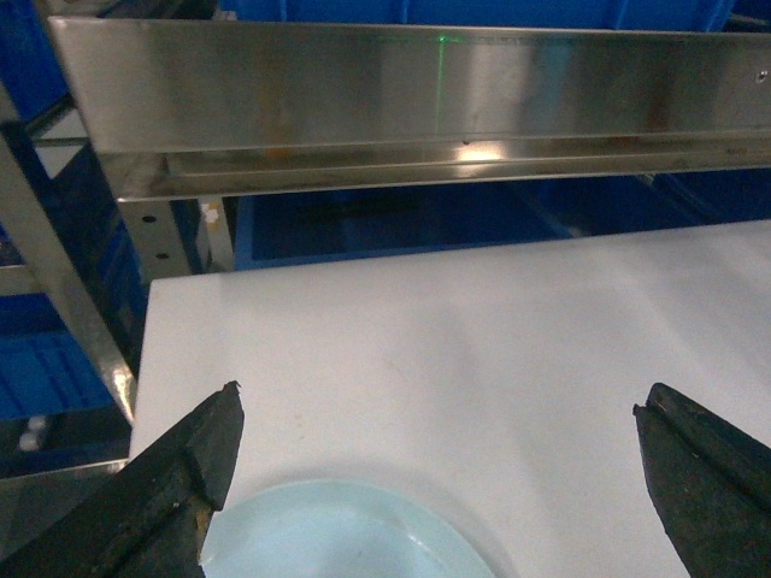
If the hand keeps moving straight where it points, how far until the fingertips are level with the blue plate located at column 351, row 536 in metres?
0.077

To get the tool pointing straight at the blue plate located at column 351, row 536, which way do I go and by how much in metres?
left 0.031 / down 0.161

